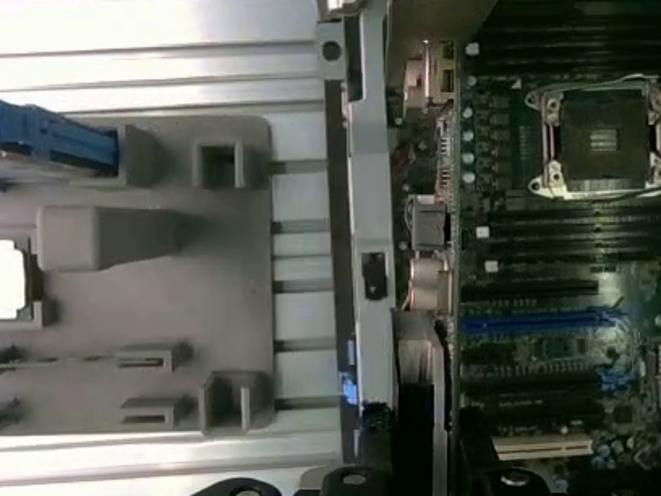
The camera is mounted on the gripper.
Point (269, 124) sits 43.1 centimetres from the camera.
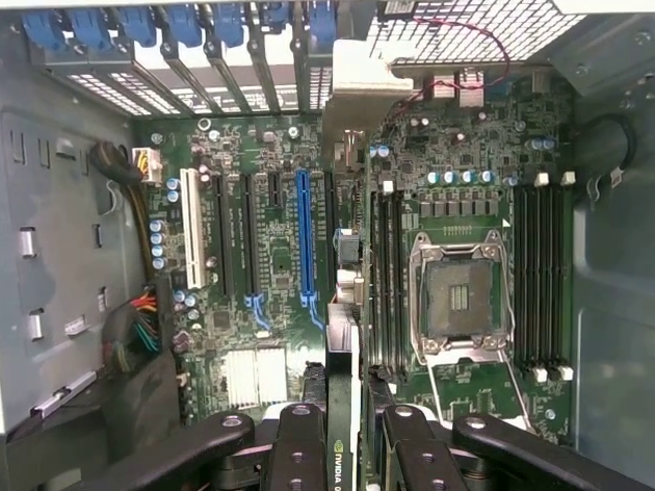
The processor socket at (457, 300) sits 31.4 centimetres from the camera.
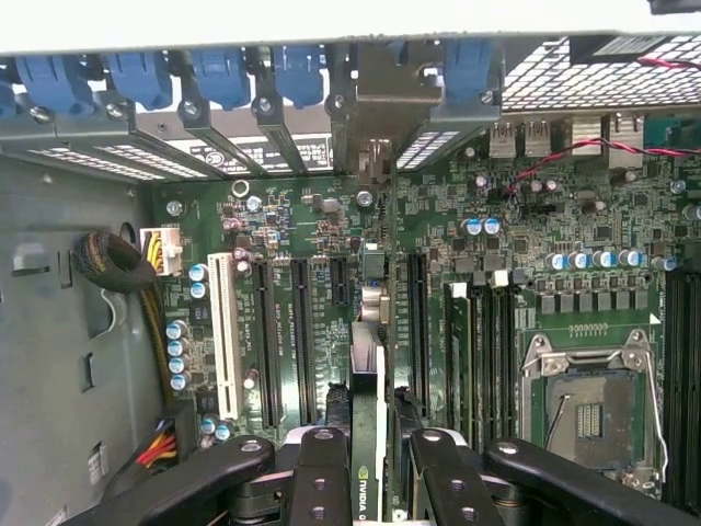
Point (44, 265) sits 15.1 centimetres from the camera.
